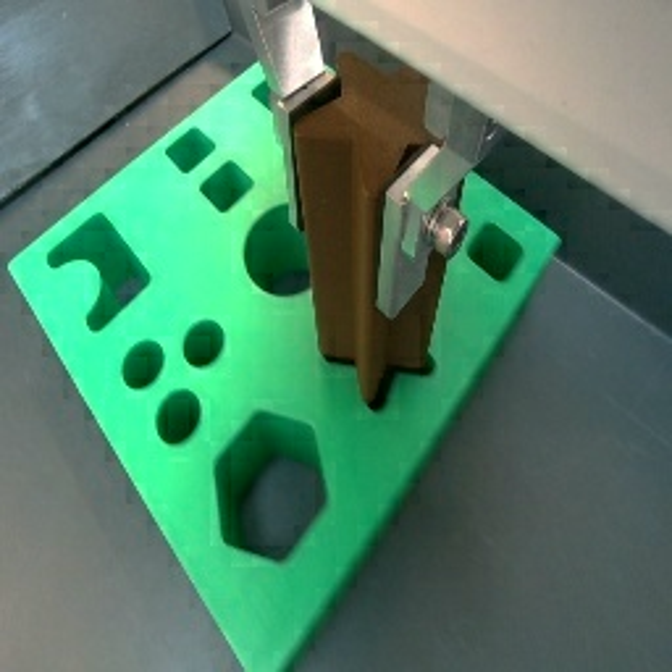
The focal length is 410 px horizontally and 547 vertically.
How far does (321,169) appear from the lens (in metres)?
0.134

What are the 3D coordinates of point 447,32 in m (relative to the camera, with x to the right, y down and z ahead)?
(0.022, -0.042, 0.076)

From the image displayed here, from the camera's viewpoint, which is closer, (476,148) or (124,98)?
(476,148)

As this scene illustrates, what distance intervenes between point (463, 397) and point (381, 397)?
1.57 inches

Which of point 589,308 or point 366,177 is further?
point 589,308

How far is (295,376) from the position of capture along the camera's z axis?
0.205 meters

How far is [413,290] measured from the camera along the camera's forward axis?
0.138 meters

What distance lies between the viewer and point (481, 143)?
10.1 centimetres

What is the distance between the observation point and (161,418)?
20.2cm

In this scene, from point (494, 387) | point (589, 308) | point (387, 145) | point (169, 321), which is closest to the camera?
point (387, 145)

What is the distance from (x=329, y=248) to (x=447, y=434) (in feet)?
0.435

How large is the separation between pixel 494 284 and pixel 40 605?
27.2 cm

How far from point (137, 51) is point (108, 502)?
304 mm

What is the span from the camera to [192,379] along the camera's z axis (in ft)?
0.674

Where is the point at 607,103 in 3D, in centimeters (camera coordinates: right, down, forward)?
(4.4, -2.7, 6.4)

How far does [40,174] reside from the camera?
0.337 m

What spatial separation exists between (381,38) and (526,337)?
223mm

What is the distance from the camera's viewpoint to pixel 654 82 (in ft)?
0.198

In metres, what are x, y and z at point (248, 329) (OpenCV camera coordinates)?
(-0.042, -0.002, 0.216)

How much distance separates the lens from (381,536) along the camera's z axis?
221mm

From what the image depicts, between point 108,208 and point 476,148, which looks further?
point 108,208

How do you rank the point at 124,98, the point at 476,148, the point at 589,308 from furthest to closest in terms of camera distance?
the point at 124,98 > the point at 589,308 > the point at 476,148

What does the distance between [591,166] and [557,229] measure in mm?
245
